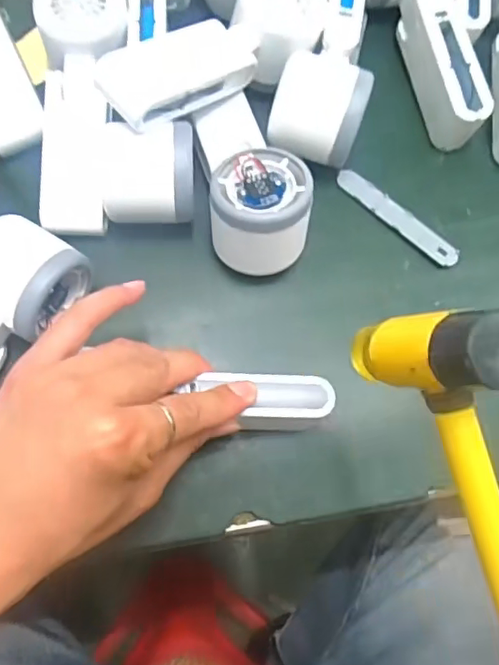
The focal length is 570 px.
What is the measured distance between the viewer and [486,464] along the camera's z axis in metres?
0.19

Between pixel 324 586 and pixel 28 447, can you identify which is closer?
pixel 28 447

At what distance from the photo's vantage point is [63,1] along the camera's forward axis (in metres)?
0.36

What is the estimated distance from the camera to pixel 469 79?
38.9cm

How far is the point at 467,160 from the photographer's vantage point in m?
0.41

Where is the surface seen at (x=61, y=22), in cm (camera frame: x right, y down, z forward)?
(-11.8, -19.4, 36.3)

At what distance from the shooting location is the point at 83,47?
36.7 centimetres

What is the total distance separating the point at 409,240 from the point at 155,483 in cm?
23.1

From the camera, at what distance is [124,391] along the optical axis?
25.0 centimetres

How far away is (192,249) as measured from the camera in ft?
1.23

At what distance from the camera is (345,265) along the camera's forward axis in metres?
0.39

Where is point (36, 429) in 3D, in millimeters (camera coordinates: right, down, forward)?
(-89, 41, 231)

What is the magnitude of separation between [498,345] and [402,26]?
34.3cm

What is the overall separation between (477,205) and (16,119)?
0.31m

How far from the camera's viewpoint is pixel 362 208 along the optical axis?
1.283 feet

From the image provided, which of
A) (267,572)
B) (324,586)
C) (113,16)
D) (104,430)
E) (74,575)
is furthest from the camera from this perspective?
(267,572)

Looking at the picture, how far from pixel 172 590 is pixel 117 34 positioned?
81.3 centimetres

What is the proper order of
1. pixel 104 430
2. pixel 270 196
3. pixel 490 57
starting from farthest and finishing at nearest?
1. pixel 490 57
2. pixel 270 196
3. pixel 104 430

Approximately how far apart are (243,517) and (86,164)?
237 millimetres

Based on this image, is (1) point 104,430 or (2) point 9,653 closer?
(1) point 104,430

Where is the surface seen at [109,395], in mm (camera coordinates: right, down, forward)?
(-61, 27, 244)

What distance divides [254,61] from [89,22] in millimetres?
108

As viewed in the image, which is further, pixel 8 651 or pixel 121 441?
pixel 8 651
